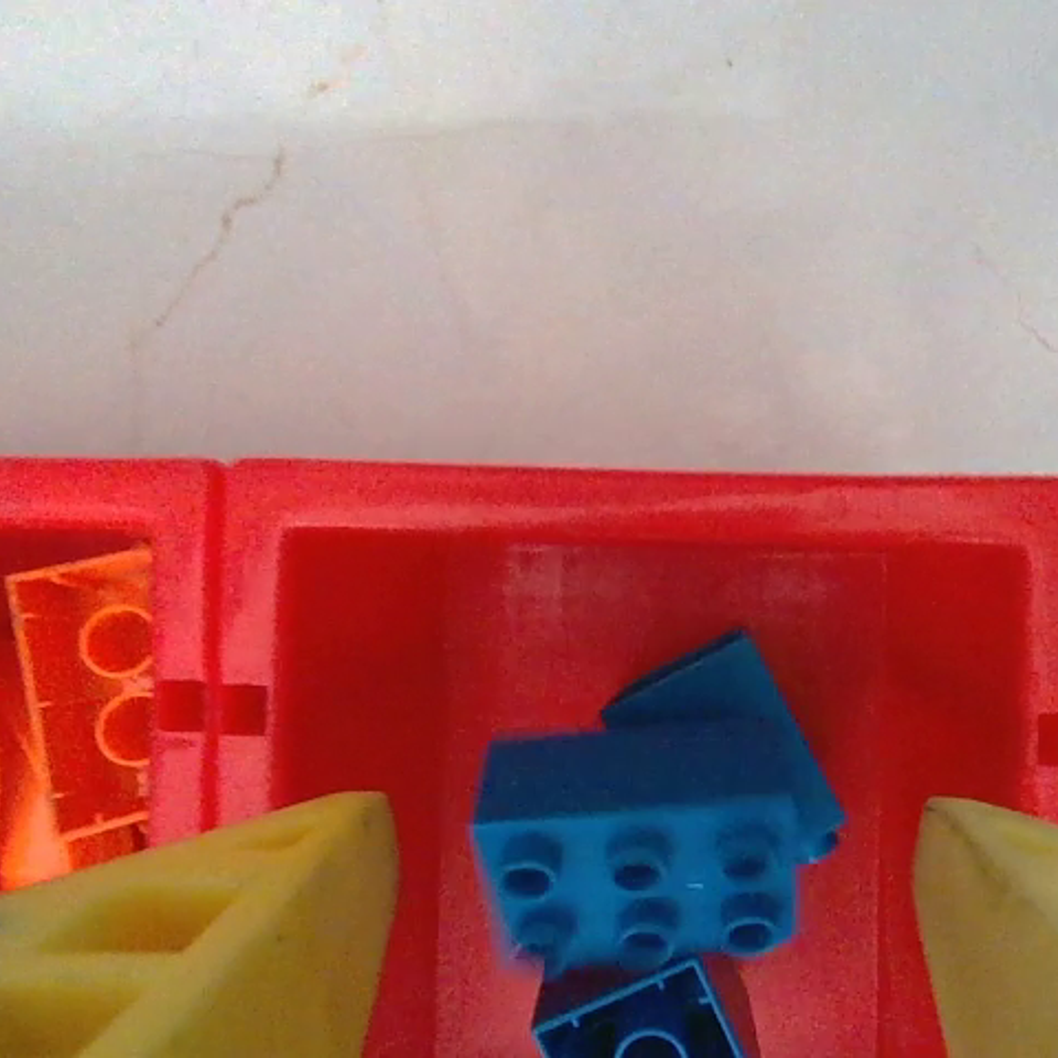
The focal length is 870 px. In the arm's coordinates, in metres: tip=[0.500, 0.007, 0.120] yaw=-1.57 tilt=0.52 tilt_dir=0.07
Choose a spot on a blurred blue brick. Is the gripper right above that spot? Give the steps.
Blurred blue brick: at (651, 847)
Going straight down, the gripper lands at: (671, 724)
Gap right in the picture: about -0.002 m
Gap up in the picture: about -0.010 m
Picture right, in the arm's axes = (cos(yaw), sin(yaw)) = (cos(-1.57), sin(-1.57)) = (0.001, -1.000)
Picture up, in the arm's axes = (-sin(yaw), cos(yaw)) = (1.000, 0.001)
Move = gap right * picture right + gap up * picture up = -0.002 * (0.001, -1.000) + (-0.010) * (1.000, 0.001) = (-0.010, 0.002) m
Target = tip + move = (0.500, 0.007) + (-0.010, 0.002) = (0.490, 0.009) m
Distance to move = sqrt((-0.010)^2 + 0.002^2) = 0.010 m
Lined up (within 0.02 m)? 0.010 < 0.02, so yes
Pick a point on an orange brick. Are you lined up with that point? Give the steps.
Orange brick: at (89, 684)
Going straight down, the gripper lands at: (671, 724)
Gap right in the picture: about -0.106 m
Gap up in the picture: about 0.008 m
Picture right, in the arm's axes = (cos(yaw), sin(yaw)) = (cos(-1.57), sin(-1.57)) = (0.001, -1.000)
Picture up, in the arm's axes = (-sin(yaw), cos(yaw)) = (1.000, 0.001)
Move = gap right * picture right + gap up * picture up = -0.106 * (0.001, -1.000) + 0.008 * (1.000, 0.001) = (0.008, 0.106) m
Target = tip + move = (0.500, 0.007) + (0.008, 0.106) = (0.508, 0.113) m
Distance to move = sqrt(0.008^2 + 0.106^2) = 0.106 m
Lined up (within 0.02 m)? 0.106 >= 0.02, so no
